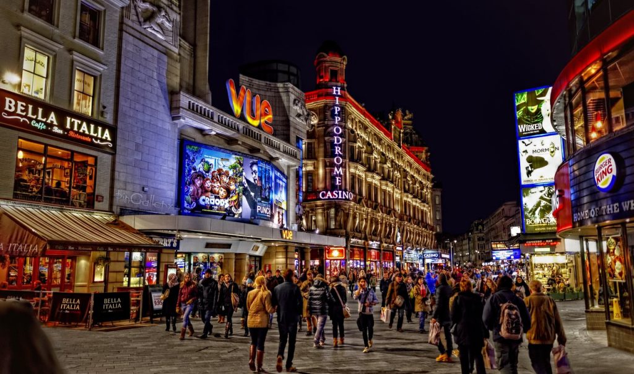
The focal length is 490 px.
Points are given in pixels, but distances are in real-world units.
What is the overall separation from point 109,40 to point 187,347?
48.7ft

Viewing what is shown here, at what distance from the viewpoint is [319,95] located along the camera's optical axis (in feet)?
174

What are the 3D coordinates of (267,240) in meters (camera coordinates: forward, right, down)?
(31.38, -3.21, 3.43)

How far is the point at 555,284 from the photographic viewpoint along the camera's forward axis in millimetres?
29234

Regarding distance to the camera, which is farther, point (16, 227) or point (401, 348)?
point (16, 227)

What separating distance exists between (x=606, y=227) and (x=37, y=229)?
16.9 m

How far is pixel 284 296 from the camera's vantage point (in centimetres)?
1035

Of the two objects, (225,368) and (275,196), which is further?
(275,196)

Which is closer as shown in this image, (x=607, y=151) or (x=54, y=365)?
(x=54, y=365)

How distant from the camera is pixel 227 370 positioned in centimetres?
977

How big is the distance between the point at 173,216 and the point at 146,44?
843 centimetres

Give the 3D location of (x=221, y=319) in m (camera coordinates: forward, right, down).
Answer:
(18.61, -3.63, 5.04)

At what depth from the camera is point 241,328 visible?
1688 centimetres

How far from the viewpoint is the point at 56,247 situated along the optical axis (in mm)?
15516

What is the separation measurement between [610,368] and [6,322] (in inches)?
439

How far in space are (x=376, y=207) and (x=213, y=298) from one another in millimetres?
48926

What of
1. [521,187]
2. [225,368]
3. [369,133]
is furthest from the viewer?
[369,133]

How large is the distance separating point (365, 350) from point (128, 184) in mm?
14209

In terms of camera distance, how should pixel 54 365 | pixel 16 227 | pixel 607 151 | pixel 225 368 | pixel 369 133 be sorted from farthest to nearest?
pixel 369 133
pixel 16 227
pixel 607 151
pixel 225 368
pixel 54 365

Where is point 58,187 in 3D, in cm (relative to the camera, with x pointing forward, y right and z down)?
(1844, -978, 0)

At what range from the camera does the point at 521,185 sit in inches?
1204

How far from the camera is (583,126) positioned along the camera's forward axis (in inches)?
574

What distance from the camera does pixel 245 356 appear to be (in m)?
11.4
